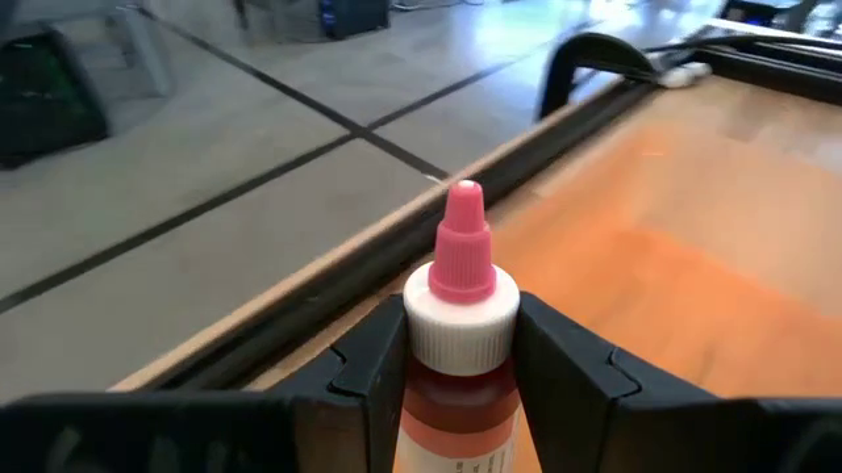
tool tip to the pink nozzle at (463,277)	23 millimetres
